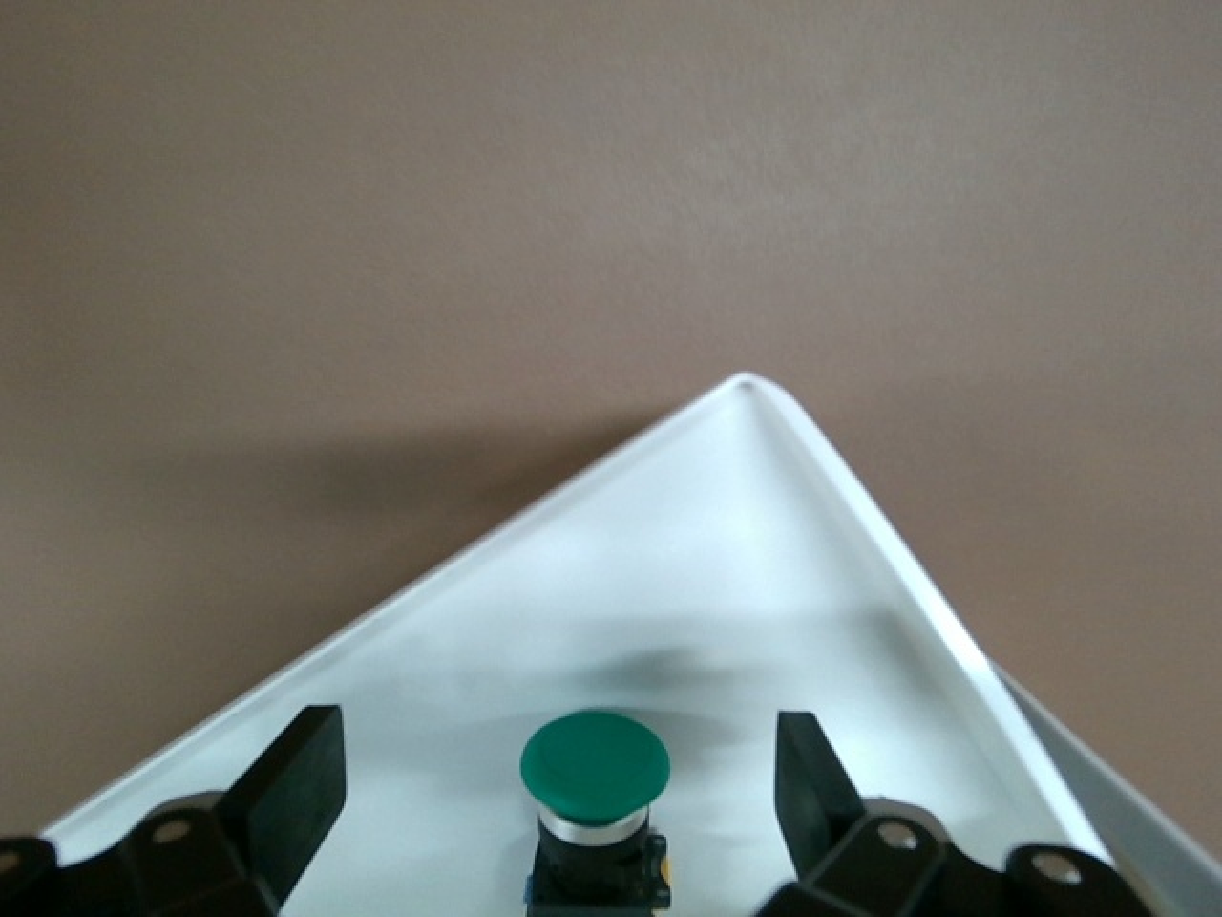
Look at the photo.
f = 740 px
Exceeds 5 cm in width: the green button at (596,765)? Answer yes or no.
No.
